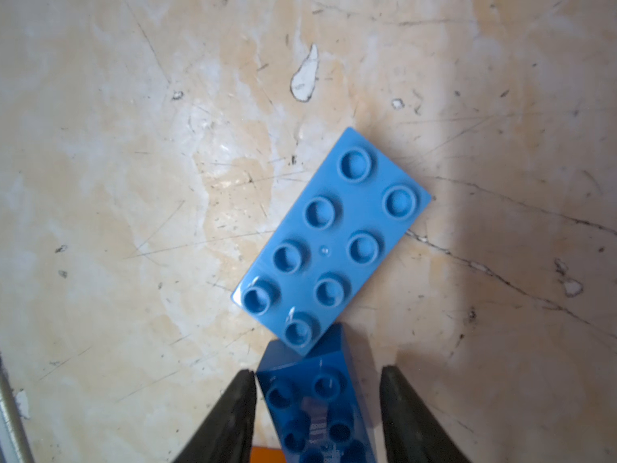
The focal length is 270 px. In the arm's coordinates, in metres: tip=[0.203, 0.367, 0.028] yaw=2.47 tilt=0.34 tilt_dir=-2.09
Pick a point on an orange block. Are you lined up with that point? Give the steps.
Orange block: pixel (261, 459)
Going straight down, the gripper lands at: (314, 393)
Error right in the picture ≈ -0.023 m
Error up in the picture ≈ -0.043 m
Picture right, in the arm's axes = (cos(yaw), sin(yaw)) = (cos(2.47), sin(2.47)) = (-0.783, 0.622)
Picture up, in the arm's axes = (-sin(yaw), cos(yaw)) = (-0.622, -0.783)
Move = error right * picture right + error up * picture up = -0.023 * (-0.783, 0.622) + (-0.043) * (-0.622, -0.783) = (0.045, 0.019) m
Target = tip + move = (0.203, 0.367) + (0.045, 0.019) = (0.248, 0.386) m
Length of the move = sqrt(0.045^2 + 0.019^2) = 0.049 m
Lined up (within 0.02 m)? 0.049 >= 0.02, so no
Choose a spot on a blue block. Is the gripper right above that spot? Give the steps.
Blue block: pixel (361, 202)
Going straight down, the gripper lands at: (314, 393)
Error right in the picture ≈ 0.014 m
Error up in the picture ≈ 0.062 m
Picture right, in the arm's axes = (cos(yaw), sin(yaw)) = (cos(2.47), sin(2.47)) = (-0.783, 0.622)
Picture up, in the arm's axes = (-sin(yaw), cos(yaw)) = (-0.622, -0.783)
Move = error right * picture right + error up * picture up = 0.014 * (-0.783, 0.622) + 0.062 * (-0.622, -0.783) = (-0.050, -0.040) m
Target = tip + move = (0.203, 0.367) + (-0.050, -0.040) = (0.153, 0.327) m
Length of the move = sqrt((-0.050)^2 + (-0.040)^2) = 0.064 m
Lined up (within 0.02 m)? 0.064 >= 0.02, so no
